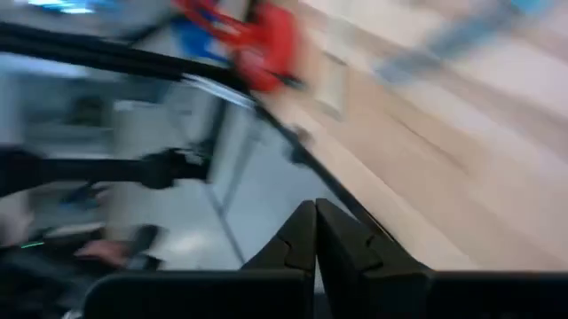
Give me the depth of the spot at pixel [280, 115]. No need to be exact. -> 50 centimeters
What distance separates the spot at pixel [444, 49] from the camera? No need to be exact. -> 29 centimeters
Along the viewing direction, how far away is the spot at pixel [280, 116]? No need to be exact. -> 50 centimeters
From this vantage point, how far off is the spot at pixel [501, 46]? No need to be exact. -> 25 centimeters
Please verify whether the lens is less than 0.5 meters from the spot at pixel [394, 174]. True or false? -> true
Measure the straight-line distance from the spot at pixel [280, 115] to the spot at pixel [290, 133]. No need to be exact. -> 5 centimeters
